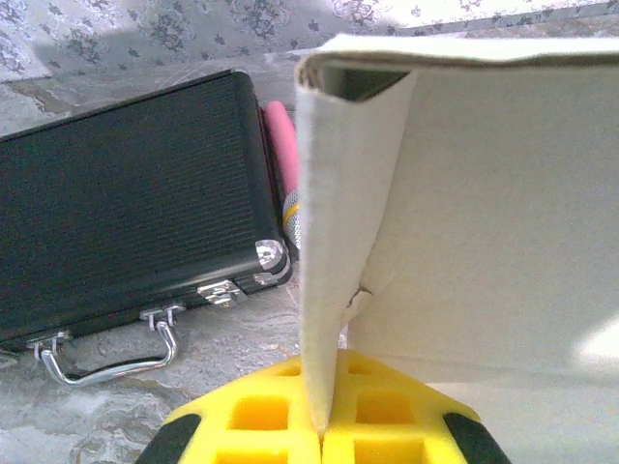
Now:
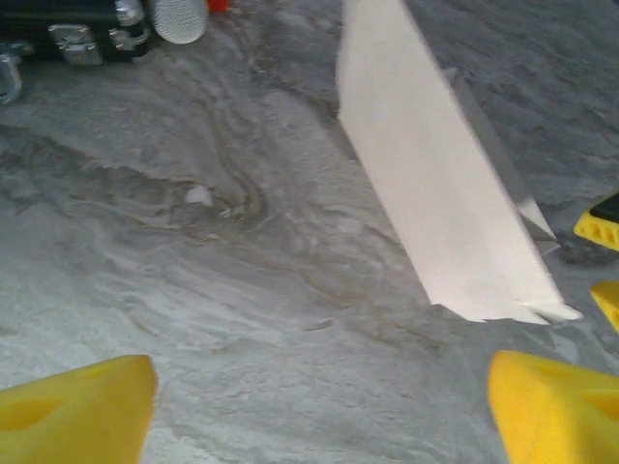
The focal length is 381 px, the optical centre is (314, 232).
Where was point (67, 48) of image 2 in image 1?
[216, 300]
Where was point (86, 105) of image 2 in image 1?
[238, 348]
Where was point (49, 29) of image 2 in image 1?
[198, 291]
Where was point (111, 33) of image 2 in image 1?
[256, 276]
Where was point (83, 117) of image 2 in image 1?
[236, 363]
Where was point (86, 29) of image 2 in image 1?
[232, 282]
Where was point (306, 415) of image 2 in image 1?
out of view
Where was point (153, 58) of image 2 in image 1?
[297, 274]
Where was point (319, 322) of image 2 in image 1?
out of view
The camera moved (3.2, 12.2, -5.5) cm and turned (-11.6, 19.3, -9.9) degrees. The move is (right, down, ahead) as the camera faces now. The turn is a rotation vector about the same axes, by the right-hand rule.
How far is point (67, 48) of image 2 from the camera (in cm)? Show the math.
In image 1: (216, 300)
Lens distortion: small
Corrected for the turn = (216, 300) rotated by (11.6, -19.3, 9.9) degrees = (57, 194)
Parallax in y = 194 - 48 = 146 px
Pixels from centre = 194 - 232 = -38 px
Depth = (focal length × move down - pixels from centre × move ahead) / parallax = (381 × 12.2 - (-38) × (-5.5)) / 146 = (4648.2 - 209) / 146 = 4439.2 / 146 = 30.4 cm
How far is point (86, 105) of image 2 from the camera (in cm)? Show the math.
In image 1: (238, 348)
Lens distortion: small
Corrected for the turn = (238, 348) rotated by (11.6, -19.3, 9.9) degrees = (80, 250)
Parallax in y = 250 - 105 = 145 px
Pixels from centre = 250 - 232 = 18 px
Depth = (focal length × move down - pixels from centre × move ahead) / parallax = (381 × 12.2 - 18 × (-5.5)) / 145 = (4648.2 - (-99)) / 145 = 4747.2 / 145 = 32.7 cm
